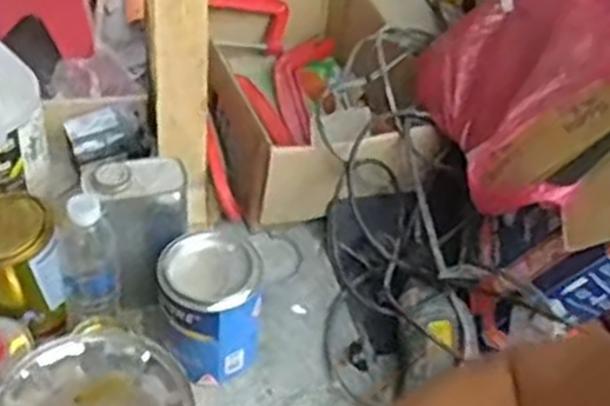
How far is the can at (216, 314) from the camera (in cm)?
92.4
